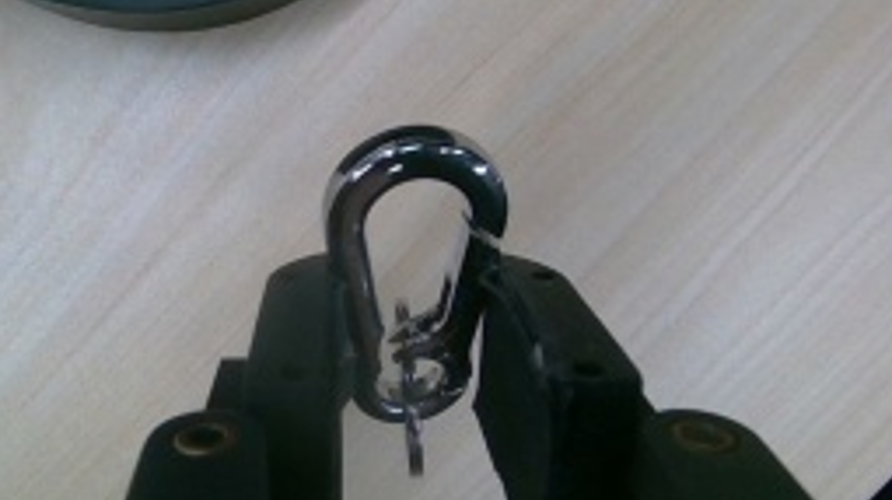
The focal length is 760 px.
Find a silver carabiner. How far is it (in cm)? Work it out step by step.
Position in the image: (414, 365)
Endpoints: (337, 274), (480, 274)
Size in pixels = 480 − 337 = 143 px
True size ≈ 1.9 cm
Depth = focal length × true size / size in pixels = 760 × 1.9 / 143 = 10.1 cm
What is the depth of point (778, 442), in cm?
20.7
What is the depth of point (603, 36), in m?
0.189
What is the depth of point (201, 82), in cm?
18.5
